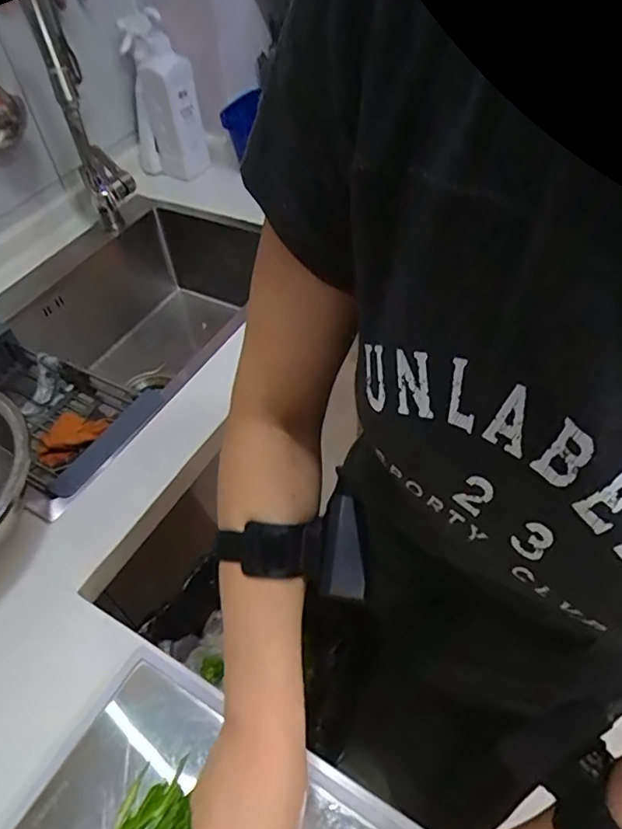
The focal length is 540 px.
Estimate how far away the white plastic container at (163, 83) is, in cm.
102.9
